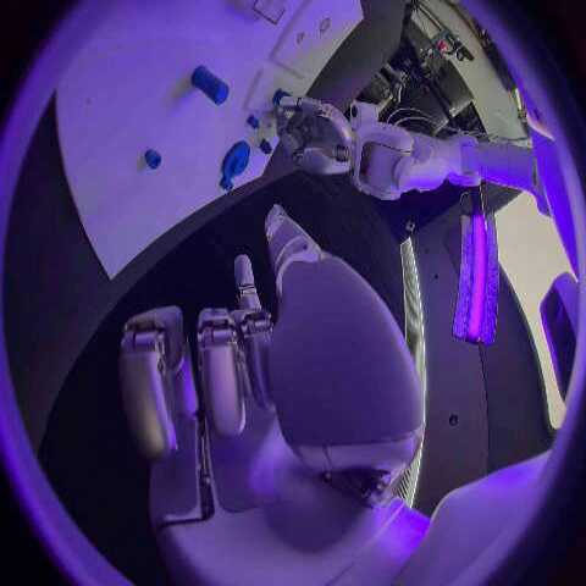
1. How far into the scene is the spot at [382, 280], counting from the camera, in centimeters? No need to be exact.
Approx. 160 centimeters.
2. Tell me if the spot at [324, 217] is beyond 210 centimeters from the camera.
No.
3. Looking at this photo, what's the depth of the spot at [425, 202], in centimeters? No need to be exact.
Approx. 193 centimeters.
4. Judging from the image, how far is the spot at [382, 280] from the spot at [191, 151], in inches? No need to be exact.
Approx. 72 inches.
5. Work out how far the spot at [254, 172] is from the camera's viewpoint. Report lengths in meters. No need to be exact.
Approx. 0.35 meters.
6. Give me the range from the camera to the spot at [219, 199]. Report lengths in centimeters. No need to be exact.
Approx. 33 centimeters.
